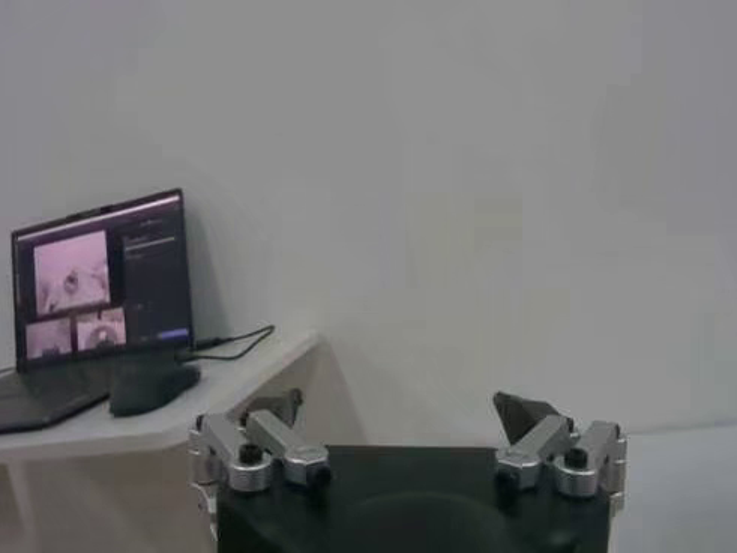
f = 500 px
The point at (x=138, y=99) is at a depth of 0.816 m.
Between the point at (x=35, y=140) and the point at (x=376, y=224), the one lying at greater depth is the point at (x=35, y=140).
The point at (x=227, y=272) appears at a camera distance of 0.807 m.
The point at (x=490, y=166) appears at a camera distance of 0.666 m.
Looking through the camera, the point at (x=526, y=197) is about 0.657 m away.
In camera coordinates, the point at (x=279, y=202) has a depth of 0.765 m.
